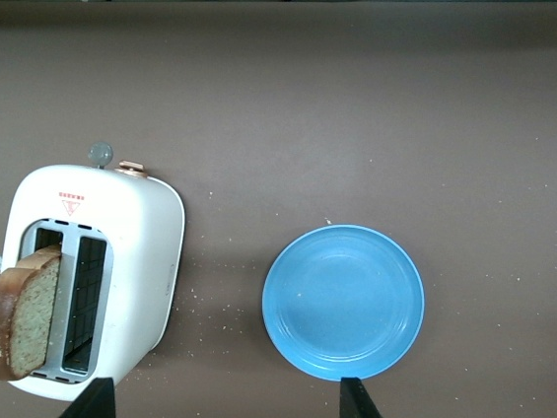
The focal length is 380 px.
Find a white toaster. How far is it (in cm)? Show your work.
Pixel: (114, 221)
Edges: (67, 399), (109, 147)
Size in the image = √((109 − 67)² + (399 − 147)²) = 255 px
Actual size ≈ 24.1 cm
Distance from the camera = focal length × actual size ÷ size in the image = 380 × 24.1 ÷ 255 = 35.9 cm
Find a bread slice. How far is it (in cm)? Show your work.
Pixel: (23, 296)
Edges: (10, 380), (28, 257)
Size in the image = √((28 − 10)² + (380 − 257)²) = 124 px
Actual size ≈ 10.0 cm
Distance from the camera = focal length × actual size ÷ size in the image = 380 × 10.0 ÷ 124 = 30.6 cm
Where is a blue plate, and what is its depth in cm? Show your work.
Pixel: (344, 295)
Edges: (263, 308), (423, 296)
Size in the image = √((423 − 263)² + (308 − 296)²) = 160 px
Actual size ≈ 19.7 cm
Distance from the camera = focal length × actual size ÷ size in the image = 380 × 19.7 ÷ 160 = 46.8 cm
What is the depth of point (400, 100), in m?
0.472
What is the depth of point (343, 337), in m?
0.494
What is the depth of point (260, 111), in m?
0.481
